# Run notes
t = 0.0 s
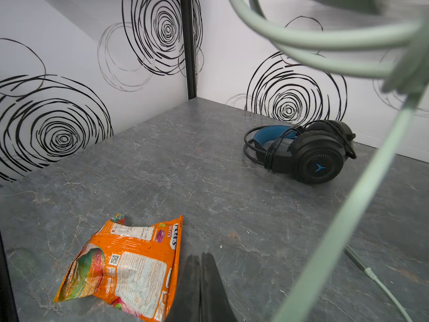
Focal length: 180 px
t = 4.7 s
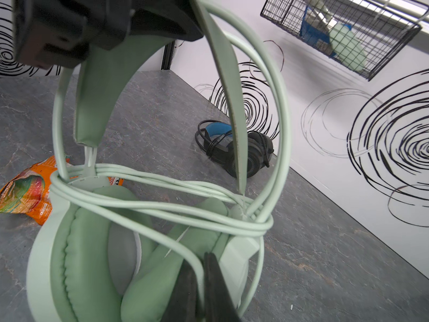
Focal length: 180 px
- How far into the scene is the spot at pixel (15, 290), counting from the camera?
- It's 19.9 centimeters away.
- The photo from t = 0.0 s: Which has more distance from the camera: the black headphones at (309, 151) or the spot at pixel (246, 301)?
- The black headphones at (309, 151).
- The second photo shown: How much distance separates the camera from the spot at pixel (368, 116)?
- About 53.1 centimeters from the camera.
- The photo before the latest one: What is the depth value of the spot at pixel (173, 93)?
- Maybe 77.3 centimeters.
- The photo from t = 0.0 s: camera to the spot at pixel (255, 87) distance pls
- It's roughly 68.0 centimeters from the lens.
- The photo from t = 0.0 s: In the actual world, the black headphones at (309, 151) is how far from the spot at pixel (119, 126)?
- My estimate is 60.0 centimeters.
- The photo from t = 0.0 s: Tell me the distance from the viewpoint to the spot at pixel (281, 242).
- Its depth is about 30.3 centimeters.
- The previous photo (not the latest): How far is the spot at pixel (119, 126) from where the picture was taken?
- The camera is 62.9 centimeters from the spot at pixel (119, 126).
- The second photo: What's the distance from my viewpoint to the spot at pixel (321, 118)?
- Roughly 59.4 centimeters from the viewpoint.
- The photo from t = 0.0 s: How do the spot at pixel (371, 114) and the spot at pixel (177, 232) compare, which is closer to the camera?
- The spot at pixel (177, 232).
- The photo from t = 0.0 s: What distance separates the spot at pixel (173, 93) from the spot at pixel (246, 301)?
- It's about 73.1 centimeters.
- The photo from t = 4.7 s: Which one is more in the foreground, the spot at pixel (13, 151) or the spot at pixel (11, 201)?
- The spot at pixel (11, 201) is closest.
